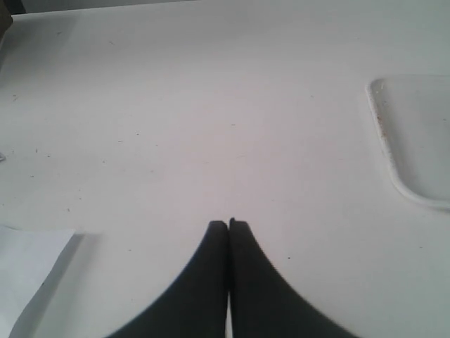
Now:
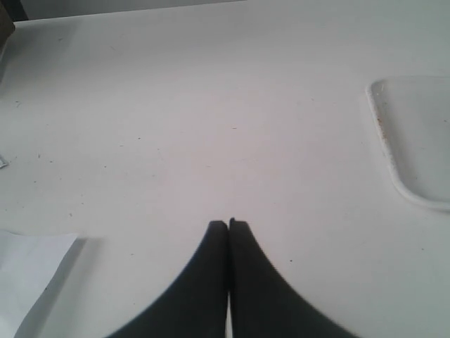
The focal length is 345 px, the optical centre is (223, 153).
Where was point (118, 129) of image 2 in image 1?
[116, 124]
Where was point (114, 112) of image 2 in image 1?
[113, 107]
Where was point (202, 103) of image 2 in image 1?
[201, 99]
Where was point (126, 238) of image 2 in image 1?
[124, 234]
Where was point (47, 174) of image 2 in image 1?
[44, 169]
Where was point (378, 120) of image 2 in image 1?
[378, 118]
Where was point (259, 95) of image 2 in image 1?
[259, 92]
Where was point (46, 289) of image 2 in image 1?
[42, 284]
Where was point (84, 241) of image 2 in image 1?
[82, 236]
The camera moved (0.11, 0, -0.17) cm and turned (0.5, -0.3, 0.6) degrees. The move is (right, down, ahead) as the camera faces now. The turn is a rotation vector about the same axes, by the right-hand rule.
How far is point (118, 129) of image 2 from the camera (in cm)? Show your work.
Same point in image 1: (116, 124)
Lens distortion: small
Corrected for the turn = (116, 124) rotated by (-0.5, 0.3, -0.6) degrees = (118, 128)
Disparity in y = 128 − 129 = -1 px, too small to triangulate
Depth ≈ 38.8 cm
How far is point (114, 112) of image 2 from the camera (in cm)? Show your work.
Same point in image 1: (113, 107)
Lens distortion: small
Corrected for the turn = (113, 107) rotated by (-0.5, 0.3, -0.6) degrees = (115, 111)
Disparity in x = 115 − 114 = 1 px, too small to triangulate
Depth ≈ 41.4 cm
